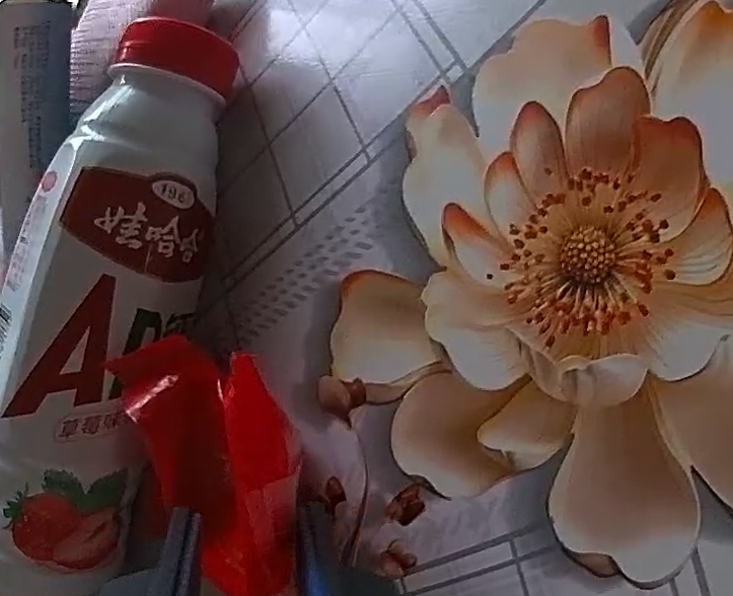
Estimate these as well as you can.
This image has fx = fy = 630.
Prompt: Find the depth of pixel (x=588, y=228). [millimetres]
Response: Roughly 115 mm.

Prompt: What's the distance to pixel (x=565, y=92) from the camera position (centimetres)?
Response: Roughly 12.1 cm.

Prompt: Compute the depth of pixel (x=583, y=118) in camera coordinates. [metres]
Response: Roughly 0.118 m.

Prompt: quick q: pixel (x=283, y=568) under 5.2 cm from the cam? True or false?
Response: False.

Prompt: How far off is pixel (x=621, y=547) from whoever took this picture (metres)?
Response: Roughly 0.098 m.

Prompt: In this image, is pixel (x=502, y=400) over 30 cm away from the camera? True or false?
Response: False.

